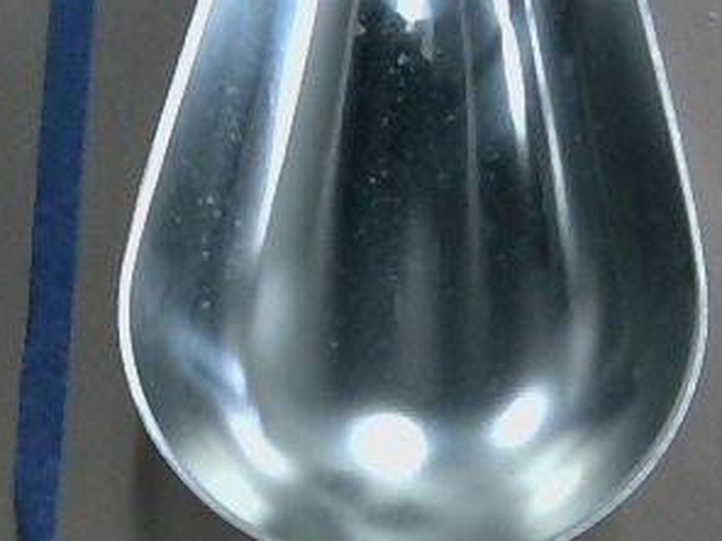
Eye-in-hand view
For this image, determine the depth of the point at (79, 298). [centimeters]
23.6 cm
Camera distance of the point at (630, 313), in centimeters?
20.3 cm
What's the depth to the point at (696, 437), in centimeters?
22.7 cm
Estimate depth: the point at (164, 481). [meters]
0.229 m
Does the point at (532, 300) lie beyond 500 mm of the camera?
No
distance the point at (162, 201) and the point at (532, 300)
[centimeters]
7.1 cm
